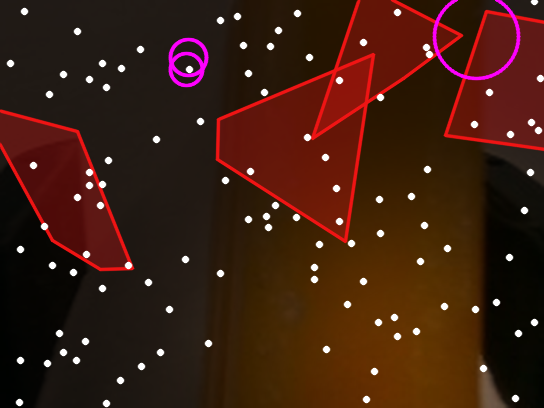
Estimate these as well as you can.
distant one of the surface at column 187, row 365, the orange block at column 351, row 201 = surface at column 187, row 365
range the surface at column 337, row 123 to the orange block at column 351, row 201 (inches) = 0.6
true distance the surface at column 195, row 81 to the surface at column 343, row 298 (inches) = 3.6
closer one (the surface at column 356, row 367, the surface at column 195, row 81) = surface at column 356, row 367
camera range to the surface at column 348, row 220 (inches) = 2.6
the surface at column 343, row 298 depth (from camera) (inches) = 2.6
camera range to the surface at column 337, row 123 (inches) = 3.0
